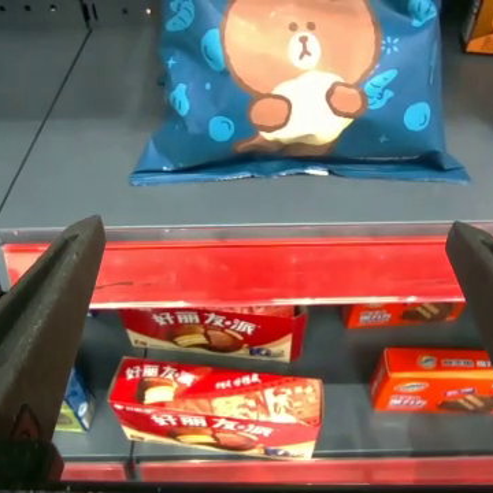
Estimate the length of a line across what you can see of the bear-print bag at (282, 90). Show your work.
Physical size ≈ 14.3 cm
Edge pixels: (168, 92), (440, 89)
Apparent size = √((440 − 168)² + (92 − 89)²) = 272 px
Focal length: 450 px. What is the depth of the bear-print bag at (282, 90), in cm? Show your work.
Distance from the camera = focal length × physical size / apparent size = 450 × 14.3 / 272 = 23.7 cm
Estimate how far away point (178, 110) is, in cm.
23.7
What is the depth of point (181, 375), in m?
0.486
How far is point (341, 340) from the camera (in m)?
0.628
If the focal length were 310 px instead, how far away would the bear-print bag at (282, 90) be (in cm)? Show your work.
Distance from the camera = focal length × physical size / apparent size = 310 × 14.3 / 272 = 16.3 cm
